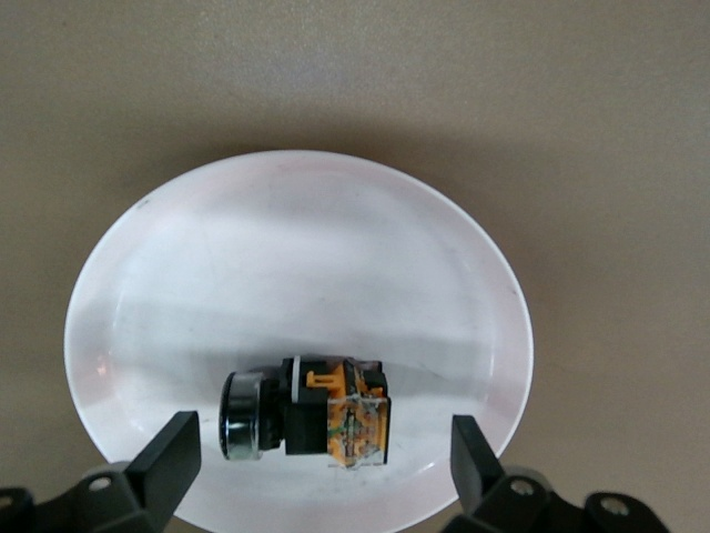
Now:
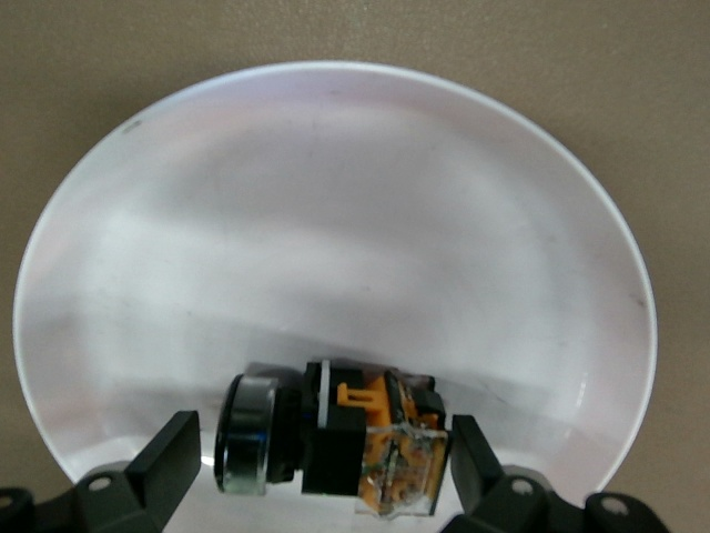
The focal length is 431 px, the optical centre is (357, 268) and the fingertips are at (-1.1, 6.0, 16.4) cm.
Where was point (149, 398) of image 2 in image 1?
[162, 391]
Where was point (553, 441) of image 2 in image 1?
[478, 402]
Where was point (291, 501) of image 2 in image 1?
[280, 461]
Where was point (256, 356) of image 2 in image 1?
[244, 356]
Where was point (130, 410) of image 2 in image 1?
[148, 400]
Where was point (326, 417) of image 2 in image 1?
[297, 394]
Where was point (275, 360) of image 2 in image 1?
[259, 356]
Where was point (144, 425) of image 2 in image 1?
[158, 410]
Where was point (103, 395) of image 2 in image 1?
[128, 391]
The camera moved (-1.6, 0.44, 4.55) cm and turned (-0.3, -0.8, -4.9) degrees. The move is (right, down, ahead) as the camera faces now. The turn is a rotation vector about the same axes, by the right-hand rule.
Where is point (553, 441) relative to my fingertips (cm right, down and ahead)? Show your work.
Match in image 1: (478, 402)
Lens distortion: small
With the camera's turn undone = (478, 402) rotated by (0.3, 0.8, 4.9) degrees = (472, 410)
Shift in x = 472 − 553 = -81 px
Pixels from centre = 472 − 357 = 115 px
Depth = (focal length × move right − pixels from centre × move ahead) ÷ shift = (431 × (-1.6) − 115 × 4.55) ÷ (-81) = (-689.6 − 523.25) ÷ (-81) = -1212.85 ÷ (-81) = 15.0 cm
Right of the camera = (x − centre x) × depth ÷ focal length = (553 − 357) × 15.0 ÷ 431 = 6.8 cm
Down from the camera = (y − centre y) × depth ÷ focal length = (441 − 268) × 15.0 ÷ 431 = 6.0 cm
Offset = (right, down, depth) − fingertips = (6.8, 6.0, 15.0) − (-1.1, 6.0, 16.4) = (7.9, 0.0, -1.4) cm
Would closing now pinch that exact spot? no
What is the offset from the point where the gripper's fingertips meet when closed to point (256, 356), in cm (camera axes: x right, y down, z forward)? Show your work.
Match in image 1: (244, 356)
Lens distortion: small
With the camera's turn undone = (244, 356) rotated by (0.3, 0.8, 4.9) degrees = (244, 344)
Shift in x = 244 − 256 = -12 px
Pixels from centre = 244 − 357 = -113 px
Depth = (focal length × move right − pixels from centre × move ahead) ÷ shift = (431 × (-1.6) − (-113) × 4.55) ÷ (-12) = (-689.6 − (-514.15)) ÷ (-12) = -175.45 ÷ (-12) = 14.6 cm
Right of the camera = (x − centre x) × depth ÷ focal length = (256 − 357) × 14.6 ÷ 431 = -3.4 cm
Down from the camera = (y − centre y) × depth ÷ focal length = (356 − 268) × 14.6 ÷ 431 = 3.0 cm
Offset = (right, down, depth) − fingertips = (-3.4, 3.0, 14.6) − (-1.1, 6.0, 16.4) = (-2.3, -3.0, -1.8) cm
Would closing now pinch that exact spot? no
